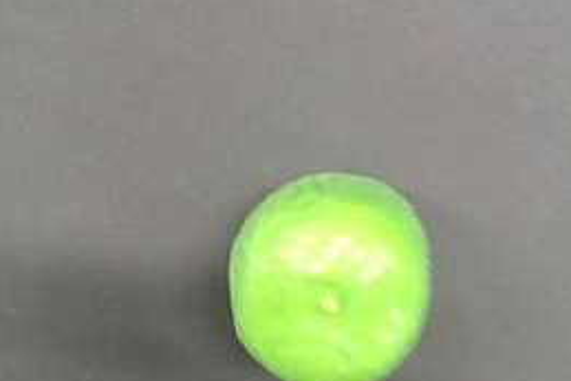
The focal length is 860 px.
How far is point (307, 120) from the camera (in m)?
0.329
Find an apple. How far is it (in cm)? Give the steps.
Location: (327, 282)
Endpoints: (230, 282), (431, 282)
Apparent size = 431 - 230 = 201 px
Physical size ≈ 6.5 cm
Distance from the camera = focal length · physical size / apparent size = 860 · 6.5 / 201 = 27.8 cm
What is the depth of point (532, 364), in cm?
33.1
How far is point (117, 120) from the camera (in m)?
0.333
